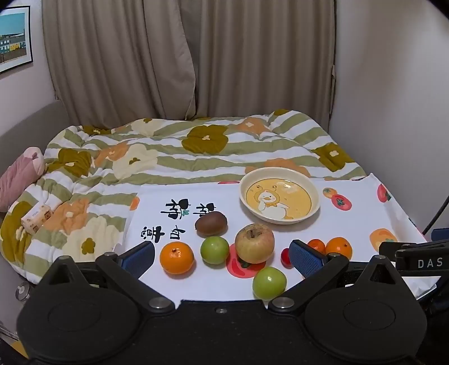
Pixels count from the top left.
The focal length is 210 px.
Which is the more compact object in reality, the green fruit at (214, 250) or the apple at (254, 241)?
green fruit
The green fruit at (214, 250) needs to end up where the apple at (254, 241) is; how far left/right, up/down and forward/back should it go by the camera's axes? Give it in m. Positive means right and up and forward.
[0.068, 0.018, -0.013]
